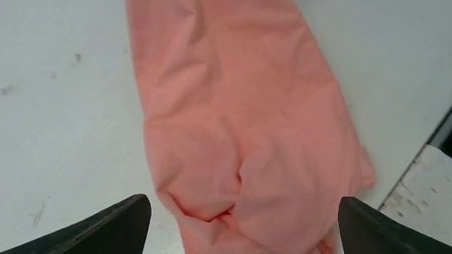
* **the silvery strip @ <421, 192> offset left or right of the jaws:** right 7.3 inches
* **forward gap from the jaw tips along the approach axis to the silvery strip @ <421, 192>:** 5.3 inches
